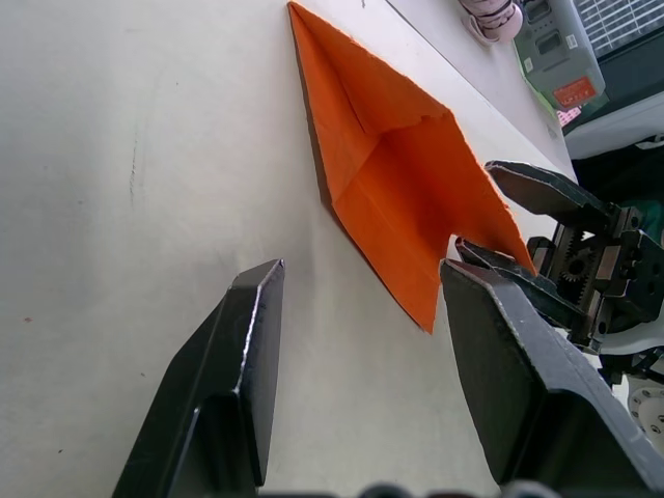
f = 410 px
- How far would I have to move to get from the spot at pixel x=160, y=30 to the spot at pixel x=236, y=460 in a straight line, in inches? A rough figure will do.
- approximately 5in
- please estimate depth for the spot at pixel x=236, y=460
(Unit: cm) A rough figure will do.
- approximately 6cm
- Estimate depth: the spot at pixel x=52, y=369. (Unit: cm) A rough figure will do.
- approximately 8cm
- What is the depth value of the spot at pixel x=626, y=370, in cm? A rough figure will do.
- approximately 23cm
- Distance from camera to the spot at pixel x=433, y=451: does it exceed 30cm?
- nope
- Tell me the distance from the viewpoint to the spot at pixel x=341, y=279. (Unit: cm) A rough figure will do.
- approximately 16cm
